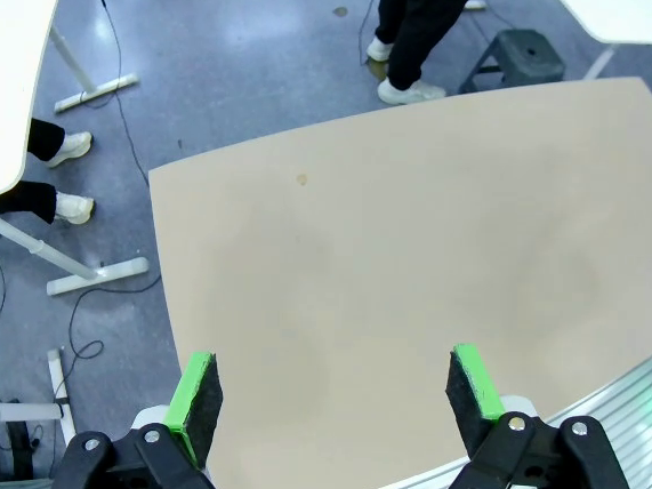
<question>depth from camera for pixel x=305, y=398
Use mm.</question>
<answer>568 mm.</answer>
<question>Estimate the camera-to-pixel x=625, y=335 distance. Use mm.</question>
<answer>594 mm.</answer>
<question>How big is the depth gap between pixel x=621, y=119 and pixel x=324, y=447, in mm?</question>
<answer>207 mm.</answer>
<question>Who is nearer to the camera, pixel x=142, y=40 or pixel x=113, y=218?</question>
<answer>Pixel x=113, y=218.</answer>
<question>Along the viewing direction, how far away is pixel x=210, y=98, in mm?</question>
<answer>1805 mm.</answer>
